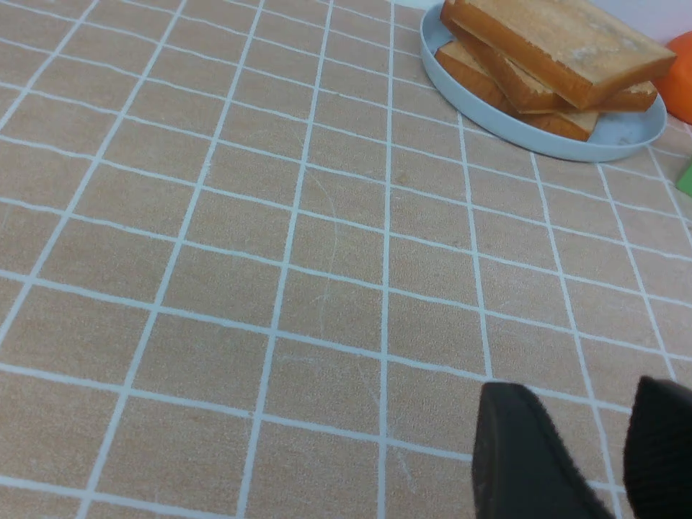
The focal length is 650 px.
[request] Now determine: the toast at 557,44 or the point at 149,82, which is farther from the camera?
[reply] It would be the toast at 557,44.
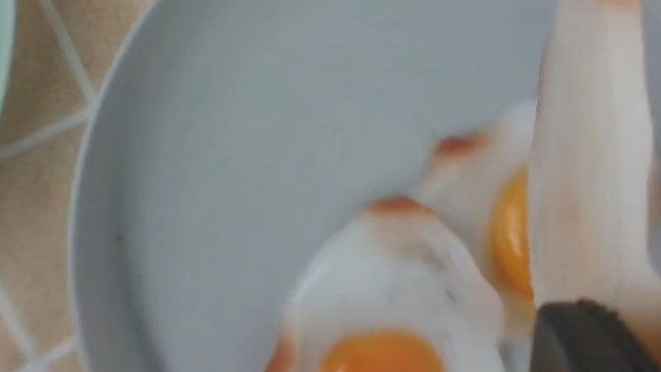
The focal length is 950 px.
[request] Now determine: the point at 362,68 or the fried egg at 595,170, which is farther from the camera?
[reply] It would be the point at 362,68.
